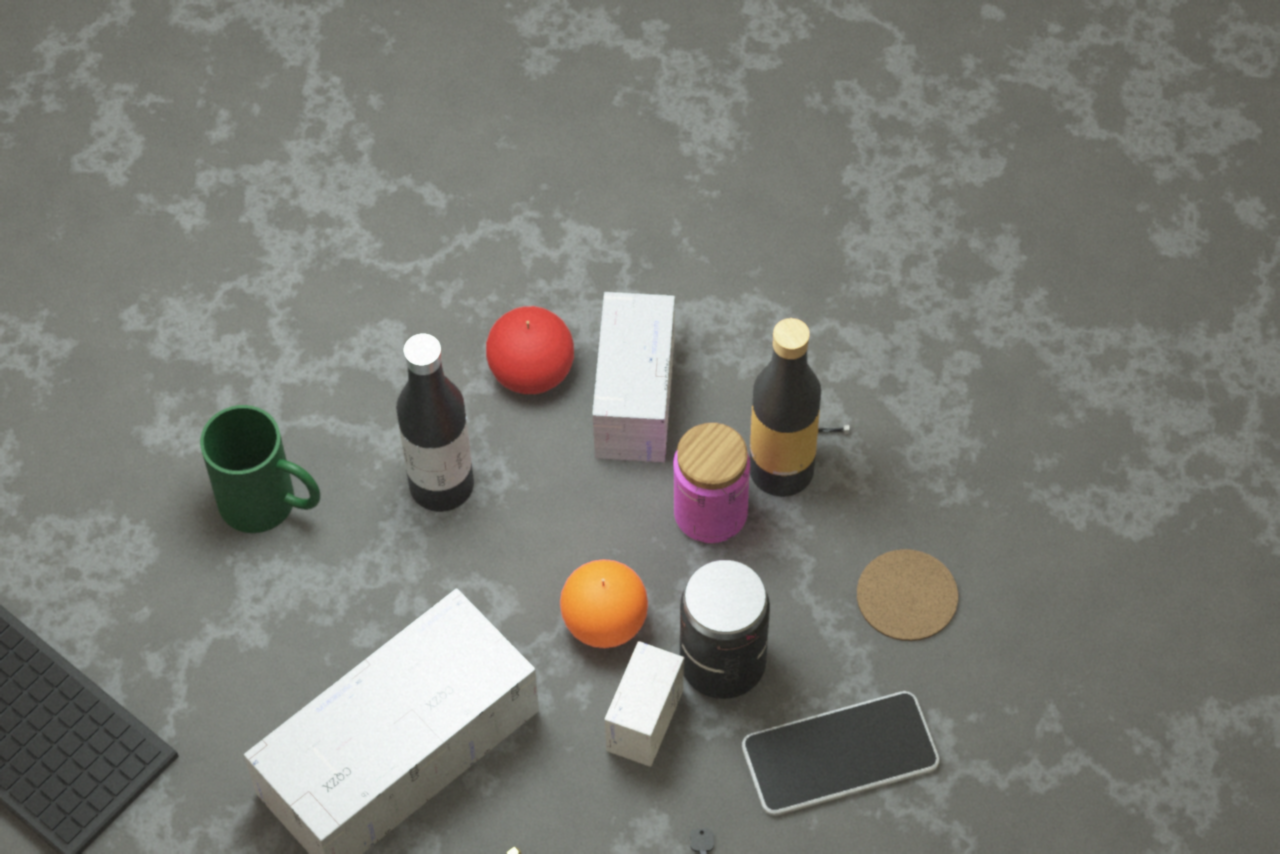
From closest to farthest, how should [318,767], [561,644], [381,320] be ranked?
[318,767], [561,644], [381,320]

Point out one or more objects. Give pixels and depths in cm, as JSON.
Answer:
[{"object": "box", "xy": [634, 377], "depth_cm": 250.5}]

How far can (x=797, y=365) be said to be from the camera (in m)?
2.366

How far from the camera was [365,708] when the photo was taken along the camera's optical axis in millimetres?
2333

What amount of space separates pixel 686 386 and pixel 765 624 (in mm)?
329

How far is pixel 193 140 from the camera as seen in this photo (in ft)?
8.998

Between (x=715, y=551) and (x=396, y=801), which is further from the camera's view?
(x=715, y=551)

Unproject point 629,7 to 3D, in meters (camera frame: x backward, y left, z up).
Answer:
(-2.823, 0.011, 0.428)

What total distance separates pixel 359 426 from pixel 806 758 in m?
0.529

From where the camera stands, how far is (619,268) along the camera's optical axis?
2.661 metres

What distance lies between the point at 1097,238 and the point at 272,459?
830 mm

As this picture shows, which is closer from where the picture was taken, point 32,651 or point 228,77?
point 32,651

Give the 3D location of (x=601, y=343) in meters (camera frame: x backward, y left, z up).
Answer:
(-2.524, 0.035, 0.076)

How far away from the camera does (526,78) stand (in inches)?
109.38

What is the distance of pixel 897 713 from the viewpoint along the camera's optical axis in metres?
2.411

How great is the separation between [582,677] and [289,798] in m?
0.295

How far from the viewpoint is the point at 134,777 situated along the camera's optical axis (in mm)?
2378

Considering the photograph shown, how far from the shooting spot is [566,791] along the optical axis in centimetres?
238.5
